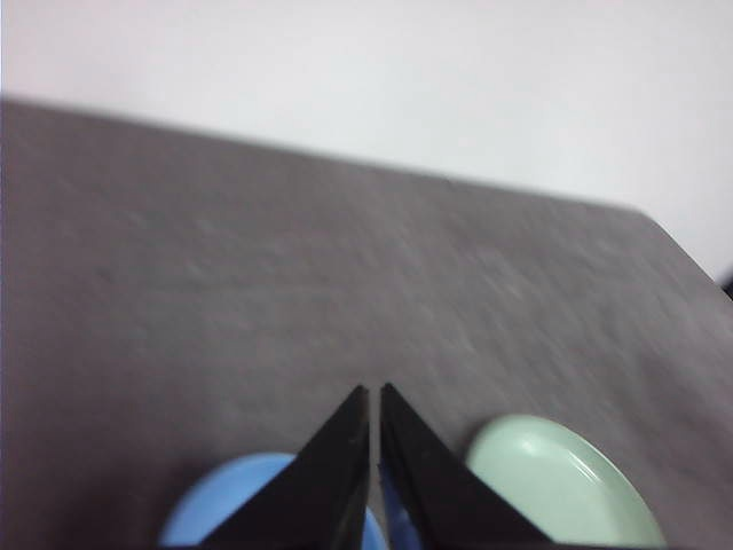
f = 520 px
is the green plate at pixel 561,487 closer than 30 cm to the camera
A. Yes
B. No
B.
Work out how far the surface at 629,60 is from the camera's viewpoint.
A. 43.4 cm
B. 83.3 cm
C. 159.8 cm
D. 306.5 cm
B.
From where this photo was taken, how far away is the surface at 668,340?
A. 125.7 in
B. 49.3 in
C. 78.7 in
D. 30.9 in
D.
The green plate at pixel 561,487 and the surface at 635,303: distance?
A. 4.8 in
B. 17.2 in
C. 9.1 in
B.
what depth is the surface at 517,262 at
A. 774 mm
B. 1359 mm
A.
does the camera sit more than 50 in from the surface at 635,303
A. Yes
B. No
B.
